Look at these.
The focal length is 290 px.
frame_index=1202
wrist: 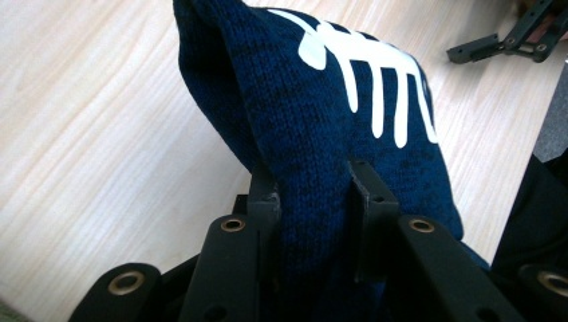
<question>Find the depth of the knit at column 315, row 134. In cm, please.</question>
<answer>As far as I can tell, the knit at column 315, row 134 is 8.4 centimetres from the camera.</answer>
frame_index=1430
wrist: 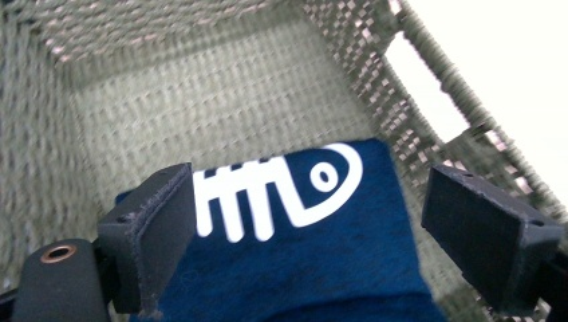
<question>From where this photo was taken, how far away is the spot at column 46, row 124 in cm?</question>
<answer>The range from the camera to the spot at column 46, row 124 is 21.9 centimetres.</answer>
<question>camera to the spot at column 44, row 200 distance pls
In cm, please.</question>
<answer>The spot at column 44, row 200 sits 18.2 centimetres from the camera.</answer>
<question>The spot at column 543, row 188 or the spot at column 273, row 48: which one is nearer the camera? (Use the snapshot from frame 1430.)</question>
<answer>Of the spot at column 543, row 188 and the spot at column 273, row 48, nearest the camera position is the spot at column 543, row 188.</answer>
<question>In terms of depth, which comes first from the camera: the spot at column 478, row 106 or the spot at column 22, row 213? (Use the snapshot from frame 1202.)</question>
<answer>Of the spot at column 22, row 213 and the spot at column 478, row 106, the one nearer the lens is the spot at column 22, row 213.</answer>
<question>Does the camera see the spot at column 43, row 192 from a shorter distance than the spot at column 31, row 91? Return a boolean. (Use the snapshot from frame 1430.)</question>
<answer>true</answer>
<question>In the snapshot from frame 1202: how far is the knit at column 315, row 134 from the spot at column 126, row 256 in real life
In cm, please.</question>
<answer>The Euclidean distance from the spot at column 126, row 256 to the knit at column 315, row 134 measures 20.8 centimetres.</answer>
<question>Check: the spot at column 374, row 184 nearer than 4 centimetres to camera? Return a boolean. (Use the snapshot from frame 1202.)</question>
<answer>false</answer>
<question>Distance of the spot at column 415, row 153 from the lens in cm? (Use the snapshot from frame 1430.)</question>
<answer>The spot at column 415, row 153 has a depth from the camera of 23.3 centimetres.</answer>
